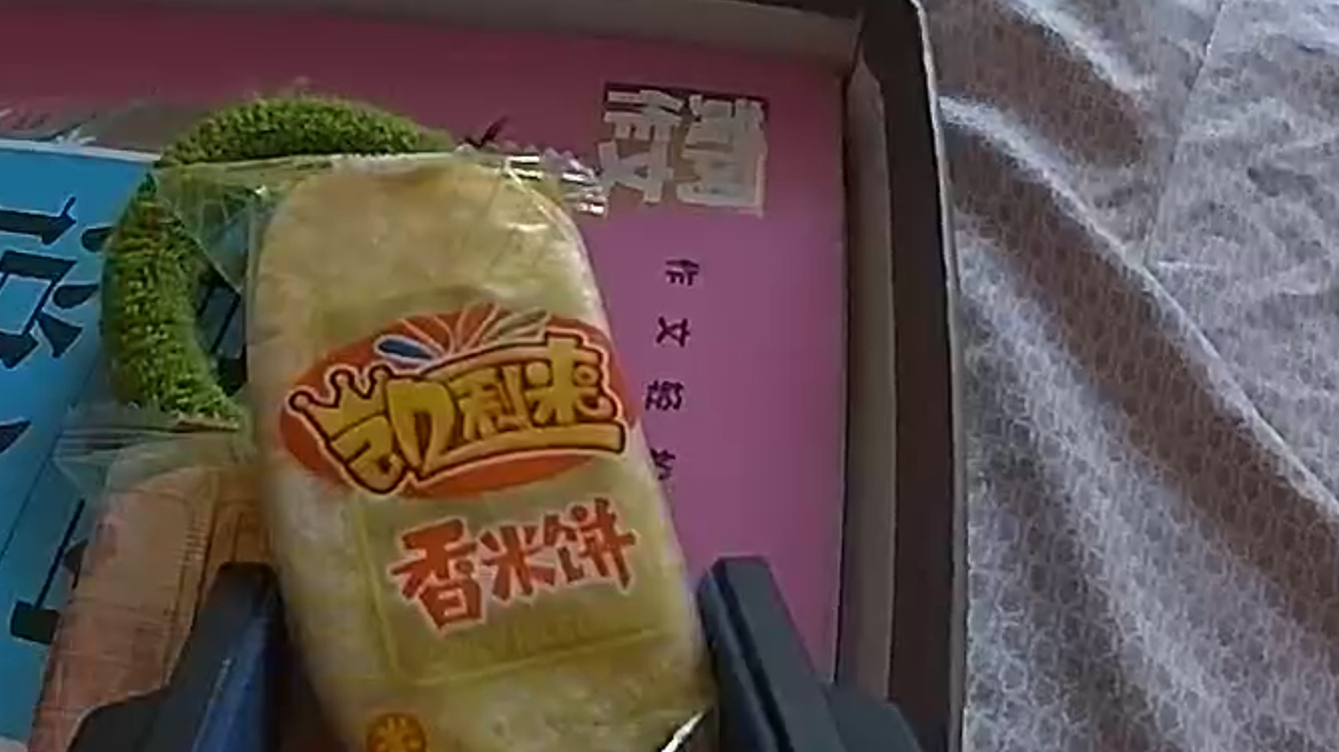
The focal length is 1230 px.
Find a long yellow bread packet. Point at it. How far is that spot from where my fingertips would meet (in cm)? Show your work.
Where the fingertips would meet: pixel (513, 617), depth: about 12.9 cm
Long yellow bread packet: pixel (486, 582), depth: about 10.9 cm
Ahead = object depth - fingertip depth = 10.9 - 12.9 = -2.0 cm
Right of the fingertips: about -0.3 cm
Down from the fingertips: about -0.9 cm
Straight-line distance = sqrt(ahead^2 + right^2 + down^2) = sqrt((-2.0)^2 + (-0.3)^2 + (-0.9)^2) = 2.2 cm
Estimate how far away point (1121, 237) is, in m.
0.206
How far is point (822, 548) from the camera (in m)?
0.164
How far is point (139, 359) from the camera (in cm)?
17.2
